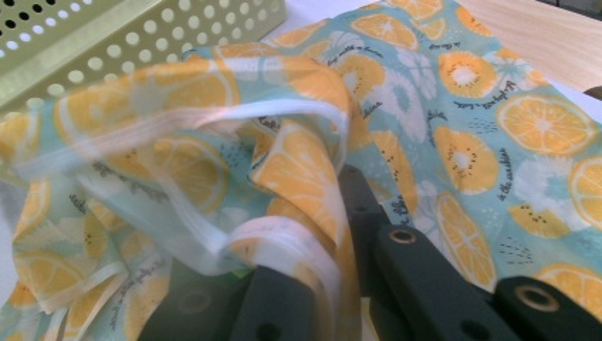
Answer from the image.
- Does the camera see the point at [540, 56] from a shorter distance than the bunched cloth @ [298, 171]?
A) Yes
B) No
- B
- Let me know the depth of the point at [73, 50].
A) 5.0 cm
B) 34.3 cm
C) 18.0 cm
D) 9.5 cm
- B
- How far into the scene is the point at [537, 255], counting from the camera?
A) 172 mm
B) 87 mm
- A
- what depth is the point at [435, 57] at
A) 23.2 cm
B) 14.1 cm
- A
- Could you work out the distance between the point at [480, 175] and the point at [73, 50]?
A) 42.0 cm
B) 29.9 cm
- A
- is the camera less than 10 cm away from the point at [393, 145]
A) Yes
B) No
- B
